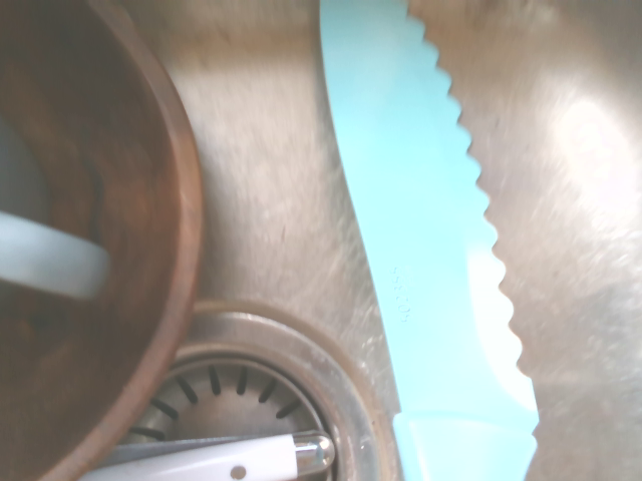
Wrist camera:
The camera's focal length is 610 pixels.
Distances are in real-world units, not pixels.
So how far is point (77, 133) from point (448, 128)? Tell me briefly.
As the crow flies, point (77, 133) to point (448, 128) is 12.6 cm.
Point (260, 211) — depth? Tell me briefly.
Point (260, 211) has a depth from the camera of 21.7 cm.
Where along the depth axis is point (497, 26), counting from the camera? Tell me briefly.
The camera sees point (497, 26) at a depth of 22.7 cm.
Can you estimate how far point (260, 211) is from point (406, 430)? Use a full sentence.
The direct distance between point (406, 430) and point (260, 211) works out to 9.1 cm.
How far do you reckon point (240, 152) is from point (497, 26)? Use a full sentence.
The direct distance between point (240, 152) and point (497, 26) works out to 10.6 cm.
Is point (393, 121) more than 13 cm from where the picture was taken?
Yes
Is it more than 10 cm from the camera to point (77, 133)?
Yes
